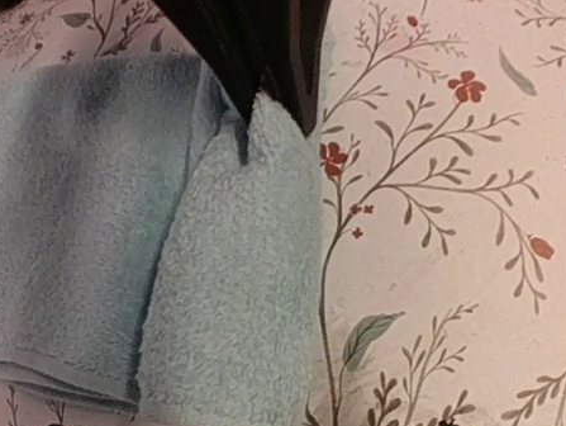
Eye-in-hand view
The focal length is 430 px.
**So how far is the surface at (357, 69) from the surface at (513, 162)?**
3.2 in

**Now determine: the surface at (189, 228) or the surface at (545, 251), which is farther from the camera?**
The surface at (545, 251)

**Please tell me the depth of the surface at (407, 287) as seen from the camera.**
5.8 in

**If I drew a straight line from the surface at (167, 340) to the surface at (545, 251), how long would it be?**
5.4 in

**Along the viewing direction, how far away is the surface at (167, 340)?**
4.0 in

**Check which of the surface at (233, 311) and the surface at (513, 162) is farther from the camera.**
The surface at (513, 162)

